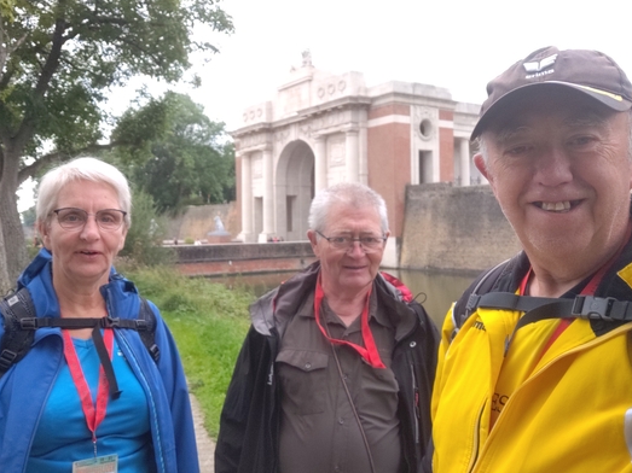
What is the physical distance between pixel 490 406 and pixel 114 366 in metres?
1.21

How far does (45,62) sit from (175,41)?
3161mm

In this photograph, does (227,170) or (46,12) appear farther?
(227,170)

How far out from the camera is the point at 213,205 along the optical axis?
151 ft

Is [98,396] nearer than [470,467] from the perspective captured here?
No

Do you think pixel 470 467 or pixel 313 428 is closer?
pixel 470 467

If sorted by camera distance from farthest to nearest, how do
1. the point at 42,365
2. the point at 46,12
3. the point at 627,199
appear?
the point at 46,12 → the point at 42,365 → the point at 627,199

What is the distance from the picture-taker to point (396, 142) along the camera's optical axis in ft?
94.9

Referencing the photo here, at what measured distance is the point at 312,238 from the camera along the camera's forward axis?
2.47 m

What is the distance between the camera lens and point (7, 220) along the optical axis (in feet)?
36.7

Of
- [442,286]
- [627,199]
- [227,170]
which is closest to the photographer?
[627,199]

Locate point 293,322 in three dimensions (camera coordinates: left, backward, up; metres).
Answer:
(0.09, -2.30, -0.34)

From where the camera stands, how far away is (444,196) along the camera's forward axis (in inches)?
1128

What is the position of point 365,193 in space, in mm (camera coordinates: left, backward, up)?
(-204, -2404, 177)

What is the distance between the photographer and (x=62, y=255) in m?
1.94

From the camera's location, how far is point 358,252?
2.30 metres

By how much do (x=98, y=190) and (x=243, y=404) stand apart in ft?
3.24

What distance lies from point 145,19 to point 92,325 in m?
11.3

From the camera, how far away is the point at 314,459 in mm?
2120

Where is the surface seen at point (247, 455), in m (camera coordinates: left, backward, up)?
(0.26, -2.23, -0.84)

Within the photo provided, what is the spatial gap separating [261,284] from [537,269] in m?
24.4

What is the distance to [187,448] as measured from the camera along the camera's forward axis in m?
2.11

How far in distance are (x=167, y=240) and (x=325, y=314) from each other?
3694 cm
